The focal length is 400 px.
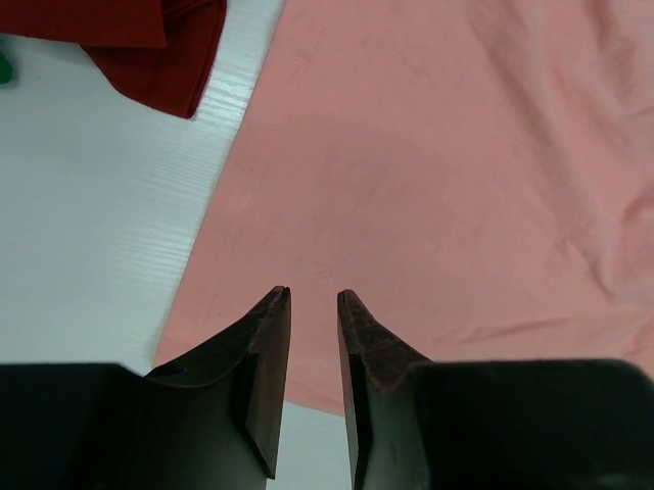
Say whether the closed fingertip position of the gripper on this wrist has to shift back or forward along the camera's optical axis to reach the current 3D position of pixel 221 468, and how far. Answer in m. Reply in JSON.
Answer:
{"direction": "back", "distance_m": 0.082}

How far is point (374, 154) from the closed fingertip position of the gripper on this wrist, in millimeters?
124

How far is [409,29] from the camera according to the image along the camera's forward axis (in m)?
0.225

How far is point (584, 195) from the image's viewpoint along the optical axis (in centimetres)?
26.0

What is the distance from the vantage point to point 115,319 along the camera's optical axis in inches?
10.09

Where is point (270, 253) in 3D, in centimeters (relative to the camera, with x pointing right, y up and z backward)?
(-3.8, -0.2, -25.4)

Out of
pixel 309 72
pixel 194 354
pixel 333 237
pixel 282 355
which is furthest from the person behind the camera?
pixel 333 237

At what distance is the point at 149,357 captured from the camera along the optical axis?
26.5 cm

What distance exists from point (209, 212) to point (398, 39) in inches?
5.89

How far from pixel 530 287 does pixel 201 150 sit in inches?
9.19

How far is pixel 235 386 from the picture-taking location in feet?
0.229

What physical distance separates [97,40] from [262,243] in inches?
5.19

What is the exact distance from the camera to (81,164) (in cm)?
23.0

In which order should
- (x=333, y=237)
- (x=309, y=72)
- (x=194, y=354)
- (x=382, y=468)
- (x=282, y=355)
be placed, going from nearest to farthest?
(x=382, y=468) < (x=194, y=354) < (x=282, y=355) < (x=309, y=72) < (x=333, y=237)

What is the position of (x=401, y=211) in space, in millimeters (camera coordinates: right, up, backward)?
(45, 25, -254)

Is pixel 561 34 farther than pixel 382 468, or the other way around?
pixel 561 34

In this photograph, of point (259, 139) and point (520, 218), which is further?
point (520, 218)

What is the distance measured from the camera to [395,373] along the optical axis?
72 mm

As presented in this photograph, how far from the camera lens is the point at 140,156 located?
0.232 m

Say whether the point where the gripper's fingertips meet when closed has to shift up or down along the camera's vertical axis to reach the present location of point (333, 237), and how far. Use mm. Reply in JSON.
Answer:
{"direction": "up", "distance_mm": 25}

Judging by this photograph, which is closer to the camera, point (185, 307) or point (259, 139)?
point (259, 139)

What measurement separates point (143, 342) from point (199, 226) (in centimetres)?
8.9

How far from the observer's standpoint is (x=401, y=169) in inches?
9.71

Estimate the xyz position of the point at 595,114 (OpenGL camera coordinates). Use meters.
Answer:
(0.165, 0.085, -0.246)

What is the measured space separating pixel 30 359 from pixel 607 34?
41.3 centimetres

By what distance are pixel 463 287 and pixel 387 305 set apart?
5.3cm

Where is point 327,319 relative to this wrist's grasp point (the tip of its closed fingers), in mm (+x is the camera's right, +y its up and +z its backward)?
(4, -30, -119)
